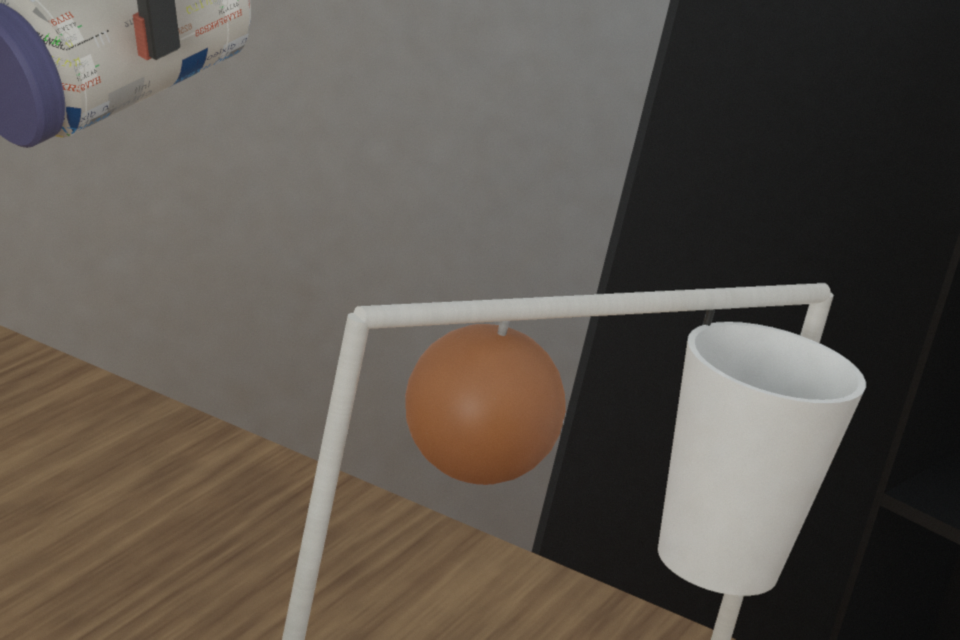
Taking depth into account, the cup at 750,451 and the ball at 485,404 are 11.8 centimetres apart.
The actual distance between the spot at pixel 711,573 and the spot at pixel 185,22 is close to 33.8 centimetres.
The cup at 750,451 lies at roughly 85.9 centimetres from the camera.
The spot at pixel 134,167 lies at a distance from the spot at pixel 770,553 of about 207.9 centimetres.
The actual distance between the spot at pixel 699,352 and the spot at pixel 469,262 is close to 208.0 centimetres.
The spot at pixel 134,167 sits 285.3 centimetres from the camera.
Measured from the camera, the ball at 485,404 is 82.2 centimetres away.
